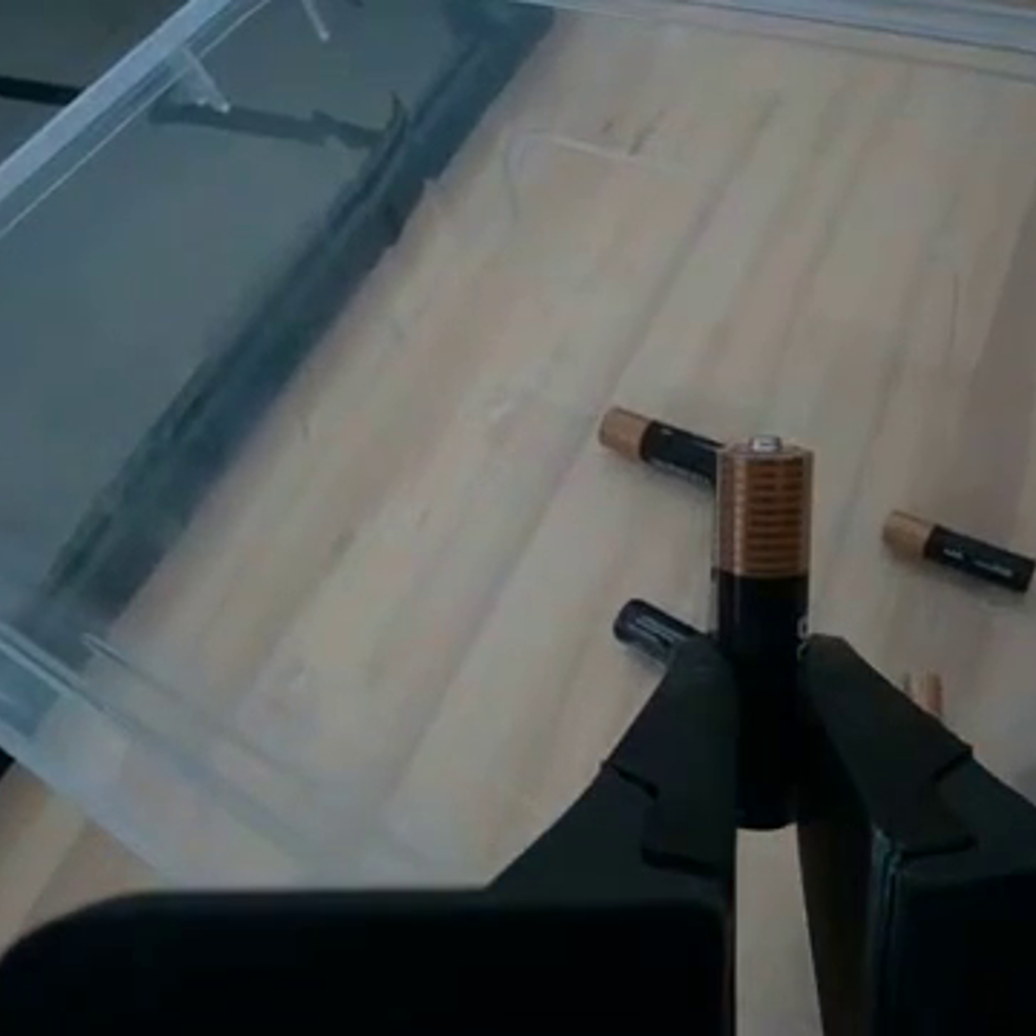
Relative to the camera, the copper-topped black battery at (766, 470) sits at a depth of 0.10m.
Judging from the image, the copper-topped black battery at (766, 470) is about 0.04m long.
